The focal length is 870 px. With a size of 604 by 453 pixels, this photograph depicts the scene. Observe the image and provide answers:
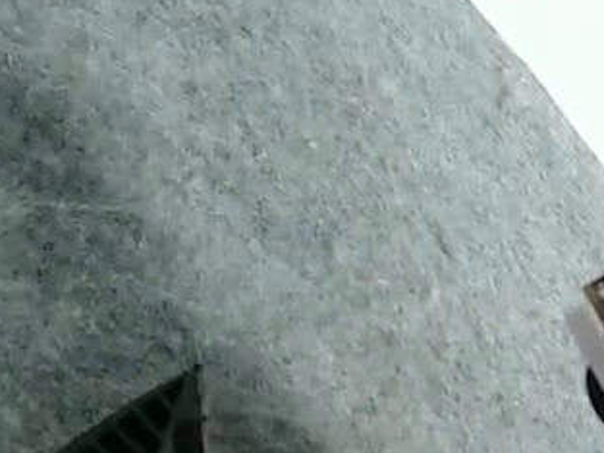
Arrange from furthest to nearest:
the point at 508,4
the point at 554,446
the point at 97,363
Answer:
the point at 508,4 > the point at 554,446 > the point at 97,363

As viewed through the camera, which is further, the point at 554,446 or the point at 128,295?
the point at 554,446

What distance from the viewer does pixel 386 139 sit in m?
0.35

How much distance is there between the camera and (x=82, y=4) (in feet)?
0.83

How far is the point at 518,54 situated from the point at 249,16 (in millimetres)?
198

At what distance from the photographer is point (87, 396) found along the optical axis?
201mm

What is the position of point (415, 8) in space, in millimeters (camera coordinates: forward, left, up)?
(413, -52, 100)

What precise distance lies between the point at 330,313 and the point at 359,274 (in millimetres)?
25

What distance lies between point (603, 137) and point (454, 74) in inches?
4.46

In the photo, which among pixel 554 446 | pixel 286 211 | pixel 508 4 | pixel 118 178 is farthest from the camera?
pixel 508 4

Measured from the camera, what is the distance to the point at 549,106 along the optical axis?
0.48 meters

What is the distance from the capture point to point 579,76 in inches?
18.25

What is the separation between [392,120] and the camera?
35.8 cm

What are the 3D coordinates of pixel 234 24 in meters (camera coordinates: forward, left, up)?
(0.305, 0.024, 0.070)

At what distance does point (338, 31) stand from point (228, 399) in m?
0.18

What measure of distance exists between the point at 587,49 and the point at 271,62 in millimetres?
211

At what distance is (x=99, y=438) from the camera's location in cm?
11.5

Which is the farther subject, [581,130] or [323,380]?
[581,130]

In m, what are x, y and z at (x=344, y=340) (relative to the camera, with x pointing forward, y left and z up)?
(0.280, -0.014, -0.037)

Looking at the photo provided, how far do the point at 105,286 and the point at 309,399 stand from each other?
0.07 metres

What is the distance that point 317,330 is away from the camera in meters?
0.27

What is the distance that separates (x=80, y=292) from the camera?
21.1 centimetres

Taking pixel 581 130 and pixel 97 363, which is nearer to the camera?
pixel 97 363
